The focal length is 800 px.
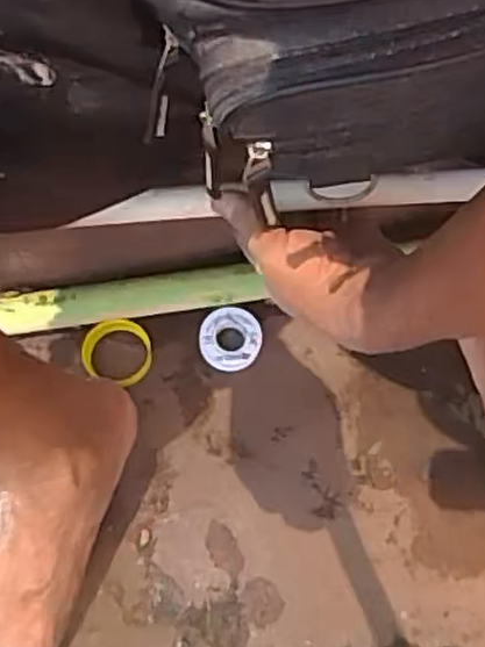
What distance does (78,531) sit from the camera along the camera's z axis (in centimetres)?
57.1

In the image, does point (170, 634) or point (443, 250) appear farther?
point (170, 634)

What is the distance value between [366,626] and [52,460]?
11.29 inches

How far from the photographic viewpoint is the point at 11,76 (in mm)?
299

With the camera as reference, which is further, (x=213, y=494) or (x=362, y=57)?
(x=213, y=494)

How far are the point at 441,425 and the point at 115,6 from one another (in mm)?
456

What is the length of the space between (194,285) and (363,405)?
0.575ft

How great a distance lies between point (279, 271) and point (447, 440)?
0.264 m

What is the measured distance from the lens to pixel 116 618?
614 millimetres

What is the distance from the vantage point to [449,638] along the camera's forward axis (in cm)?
62.5

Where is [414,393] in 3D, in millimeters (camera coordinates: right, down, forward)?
(146, 60, 678)

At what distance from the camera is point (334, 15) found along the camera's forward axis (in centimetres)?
27.9

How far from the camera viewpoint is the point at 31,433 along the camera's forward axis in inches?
19.69

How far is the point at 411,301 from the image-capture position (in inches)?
15.48

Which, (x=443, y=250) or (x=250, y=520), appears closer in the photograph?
(x=443, y=250)

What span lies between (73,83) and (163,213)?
0.223m

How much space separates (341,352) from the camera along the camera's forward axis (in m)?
0.682

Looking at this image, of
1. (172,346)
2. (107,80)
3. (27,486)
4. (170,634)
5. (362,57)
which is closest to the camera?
(362,57)

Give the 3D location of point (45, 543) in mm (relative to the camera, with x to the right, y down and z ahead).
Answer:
(-139, 156, 558)

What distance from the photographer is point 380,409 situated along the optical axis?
2.205 feet

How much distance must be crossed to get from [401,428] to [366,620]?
0.517ft

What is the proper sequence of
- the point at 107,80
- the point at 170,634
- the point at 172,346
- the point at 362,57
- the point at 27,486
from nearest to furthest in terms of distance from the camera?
the point at 362,57
the point at 107,80
the point at 27,486
the point at 170,634
the point at 172,346

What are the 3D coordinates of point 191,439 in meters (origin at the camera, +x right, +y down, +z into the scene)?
(-0.043, 0.097, 0.659)
